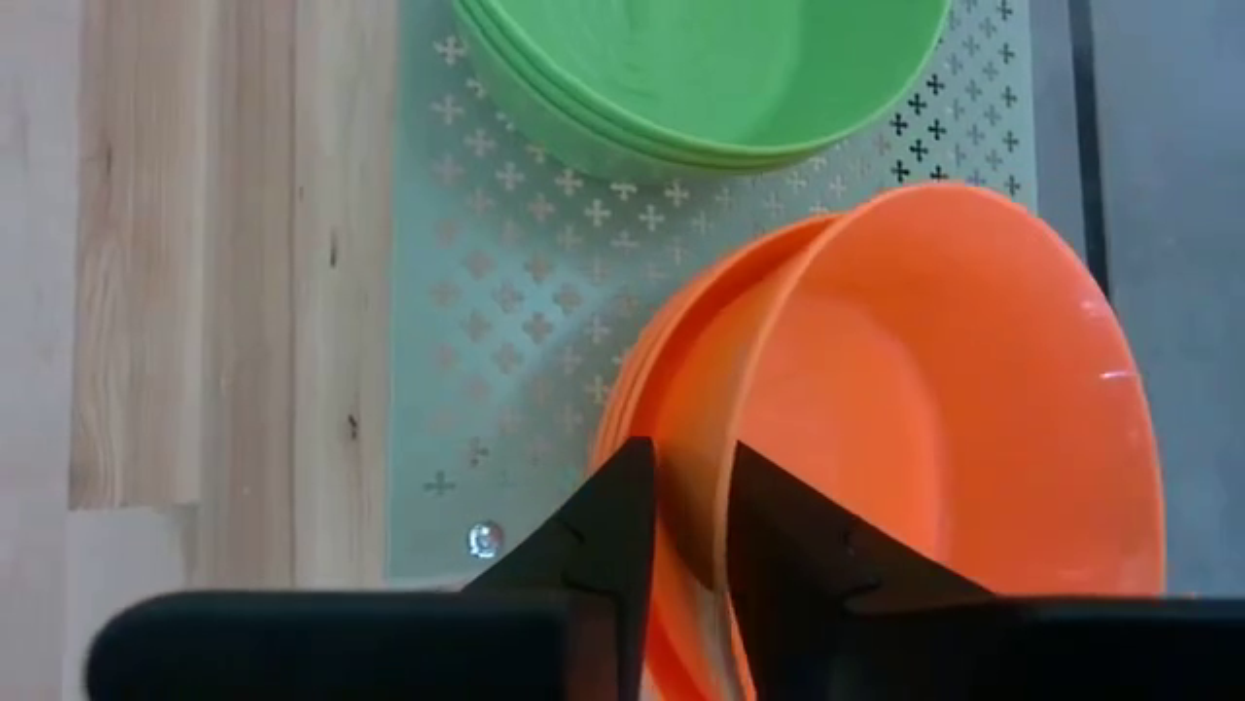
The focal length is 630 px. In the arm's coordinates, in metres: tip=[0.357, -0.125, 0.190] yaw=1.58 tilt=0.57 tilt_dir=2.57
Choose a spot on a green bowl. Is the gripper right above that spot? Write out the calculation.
Green bowl: pixel (736, 78)
Where the gripper would land: (582, 448)
Offset right in the image ≈ 0.040 m
Offset up in the image ≈ 0.105 m
Image right, in the arm's axes = (cos(yaw), sin(yaw)) = (cos(1.58), sin(1.58)) = (-0.009, 1.000)
Image up, in the arm's axes = (-sin(yaw), cos(yaw)) = (-1.000, -0.009)
Move = offset right × image right + offset up × image up = 0.040 × (-0.009, 1.000) + 0.105 × (-1.000, -0.009) = (-0.105, 0.039) m
Target = tip + move = (0.357, -0.125) + (-0.105, 0.039) = (0.252, -0.086) m
Length of the move = √((-0.105)² + 0.039²) = 0.112 m
Lined up (within 0.02 m)? 0.112 ≥ 0.02, so no
